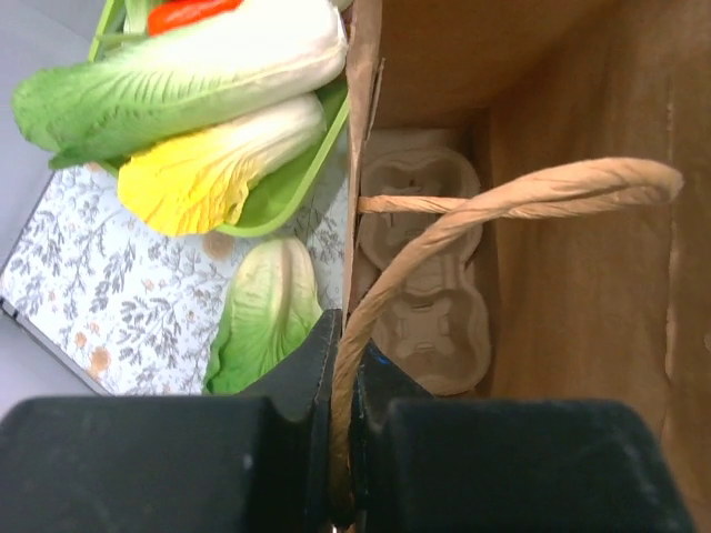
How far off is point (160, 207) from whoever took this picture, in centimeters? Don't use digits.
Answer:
thirty-eight centimetres
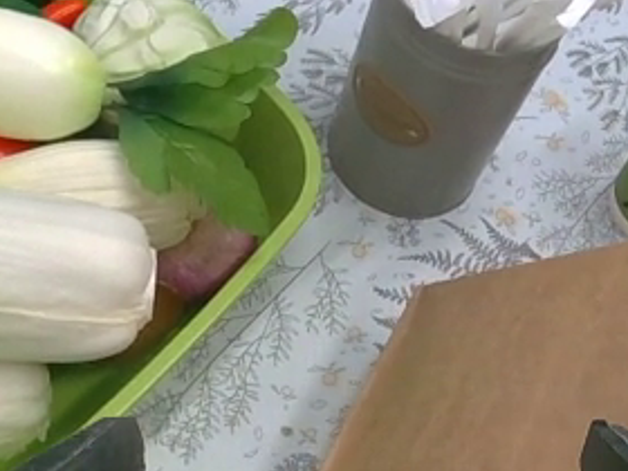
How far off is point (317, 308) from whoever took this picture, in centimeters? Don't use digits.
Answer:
fifty-three centimetres
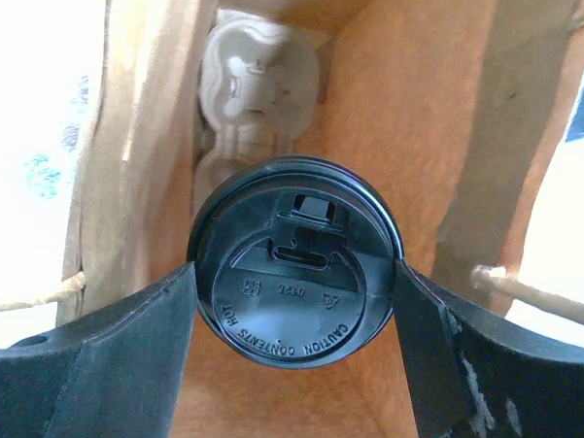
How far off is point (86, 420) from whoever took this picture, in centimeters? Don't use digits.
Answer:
seven centimetres
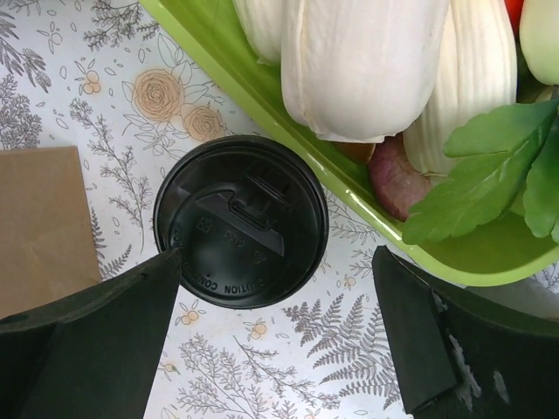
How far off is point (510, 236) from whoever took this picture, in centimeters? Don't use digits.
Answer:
twenty-three centimetres
